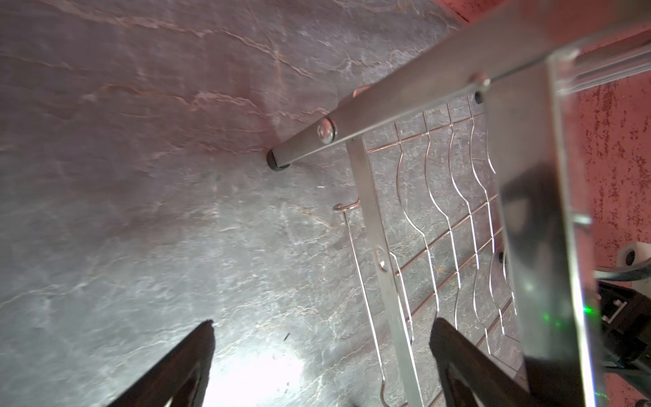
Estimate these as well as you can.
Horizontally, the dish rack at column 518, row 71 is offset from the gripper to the right.
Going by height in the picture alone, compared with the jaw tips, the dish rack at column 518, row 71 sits higher.
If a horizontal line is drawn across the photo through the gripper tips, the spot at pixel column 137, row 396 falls below it.
